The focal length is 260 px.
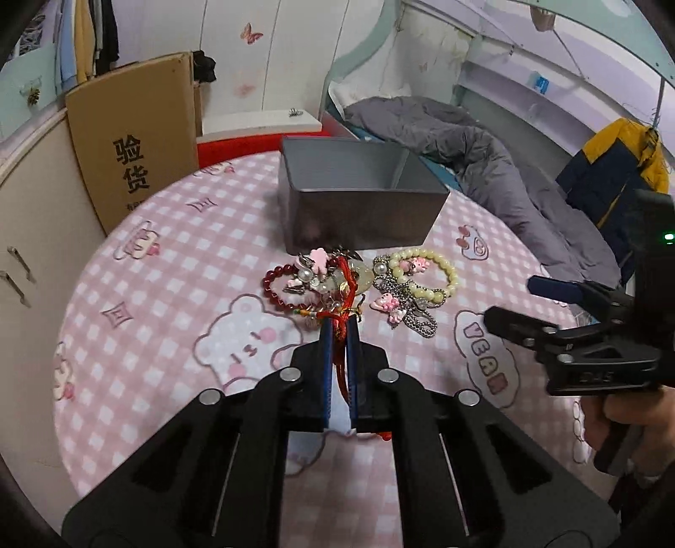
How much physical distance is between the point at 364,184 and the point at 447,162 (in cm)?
101.9

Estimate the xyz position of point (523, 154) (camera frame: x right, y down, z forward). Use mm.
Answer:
(1293, -747, 1380)

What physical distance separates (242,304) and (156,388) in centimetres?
9.0

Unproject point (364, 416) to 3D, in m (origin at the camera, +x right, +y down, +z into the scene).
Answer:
(0.007, 0.045, 0.065)

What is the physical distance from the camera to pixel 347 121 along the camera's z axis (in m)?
1.255

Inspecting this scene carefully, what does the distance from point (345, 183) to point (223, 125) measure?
1.173 m

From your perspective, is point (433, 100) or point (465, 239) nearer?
point (465, 239)

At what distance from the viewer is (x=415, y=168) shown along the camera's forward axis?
261 mm

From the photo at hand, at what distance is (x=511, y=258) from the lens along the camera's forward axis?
0.936ft

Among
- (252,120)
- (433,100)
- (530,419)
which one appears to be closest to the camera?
(530,419)

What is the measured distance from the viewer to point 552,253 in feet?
1.865

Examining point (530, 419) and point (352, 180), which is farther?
point (352, 180)

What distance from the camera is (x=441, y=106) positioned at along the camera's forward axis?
134.2cm

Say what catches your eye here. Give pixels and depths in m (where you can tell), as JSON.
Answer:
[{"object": "red cord necklace", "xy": [351, 289]}, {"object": "cardboard box", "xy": [129, 143], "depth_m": 0.562}, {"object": "pink checked tablecloth", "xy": [169, 269], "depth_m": 0.185}, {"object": "cream bead bracelet", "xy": [438, 264]}, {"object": "steel chain", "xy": [418, 315]}, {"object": "dark grey open box", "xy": [358, 211], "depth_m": 0.202}]

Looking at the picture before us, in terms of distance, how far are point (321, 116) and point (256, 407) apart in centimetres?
169.1

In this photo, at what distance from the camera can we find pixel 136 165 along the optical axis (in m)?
0.630

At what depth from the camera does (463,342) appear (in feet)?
0.632

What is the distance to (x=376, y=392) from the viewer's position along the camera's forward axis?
0.074m
